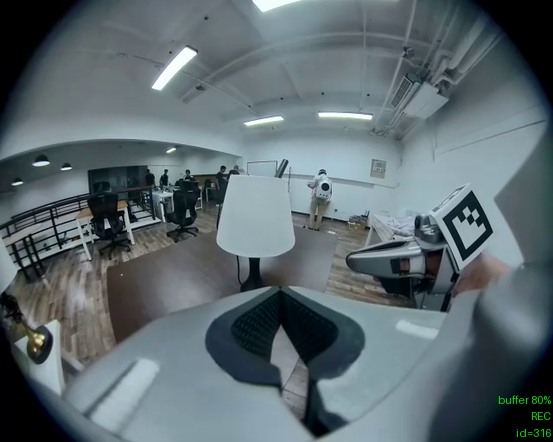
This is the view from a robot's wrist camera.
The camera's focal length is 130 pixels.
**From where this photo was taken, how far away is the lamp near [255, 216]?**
0.26 m

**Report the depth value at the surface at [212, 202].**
5.36 m

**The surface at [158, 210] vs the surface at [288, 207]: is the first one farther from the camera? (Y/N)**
Y

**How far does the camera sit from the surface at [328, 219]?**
4.19 m

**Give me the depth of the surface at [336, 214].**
3.99 m

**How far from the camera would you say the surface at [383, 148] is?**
2.86 m

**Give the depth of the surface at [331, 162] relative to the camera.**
3.58 m

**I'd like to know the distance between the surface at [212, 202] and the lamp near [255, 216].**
5.90 m

